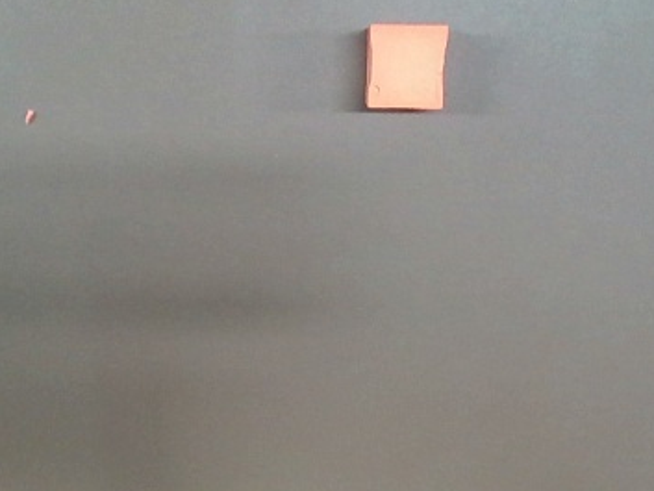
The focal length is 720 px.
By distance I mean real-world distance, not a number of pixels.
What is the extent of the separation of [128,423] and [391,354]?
27.5cm

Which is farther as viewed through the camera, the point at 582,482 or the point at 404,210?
the point at 582,482

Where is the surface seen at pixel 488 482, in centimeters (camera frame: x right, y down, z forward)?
(16.7, 24.6, 71.8)

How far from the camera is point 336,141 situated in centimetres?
63.7

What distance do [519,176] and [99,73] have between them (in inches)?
14.68

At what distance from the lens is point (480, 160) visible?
63.5 cm

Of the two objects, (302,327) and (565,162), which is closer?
(565,162)

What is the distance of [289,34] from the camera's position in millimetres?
616

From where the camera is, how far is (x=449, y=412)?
0.70m

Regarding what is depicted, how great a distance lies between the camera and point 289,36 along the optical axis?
24.27 inches

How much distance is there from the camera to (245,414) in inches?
27.92

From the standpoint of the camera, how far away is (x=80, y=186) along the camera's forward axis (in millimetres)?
657

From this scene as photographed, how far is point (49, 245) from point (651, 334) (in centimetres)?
57.2

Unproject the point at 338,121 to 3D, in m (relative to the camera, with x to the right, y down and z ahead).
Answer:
(0.010, -0.106, 0.632)

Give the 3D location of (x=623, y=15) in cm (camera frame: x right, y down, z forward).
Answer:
(24.4, -18.8, 59.8)

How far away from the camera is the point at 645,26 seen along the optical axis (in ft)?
1.97

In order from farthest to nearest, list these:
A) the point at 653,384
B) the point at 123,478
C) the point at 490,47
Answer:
the point at 123,478 > the point at 653,384 > the point at 490,47

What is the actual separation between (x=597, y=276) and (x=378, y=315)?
0.21 meters

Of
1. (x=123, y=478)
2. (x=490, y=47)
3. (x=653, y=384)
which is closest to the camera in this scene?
(x=490, y=47)

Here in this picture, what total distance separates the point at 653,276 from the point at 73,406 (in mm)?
577

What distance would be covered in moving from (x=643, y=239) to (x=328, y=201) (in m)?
0.29

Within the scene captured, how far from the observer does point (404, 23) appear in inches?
23.99

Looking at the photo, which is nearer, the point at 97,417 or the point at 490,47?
the point at 490,47
